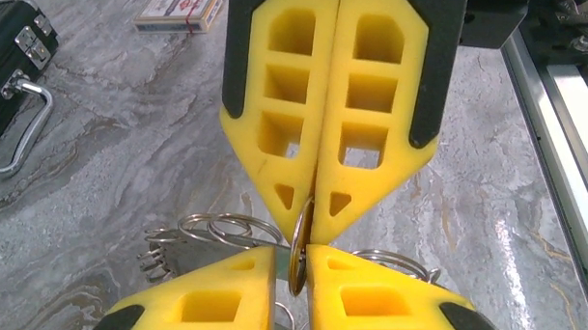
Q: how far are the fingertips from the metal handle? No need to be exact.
375 mm
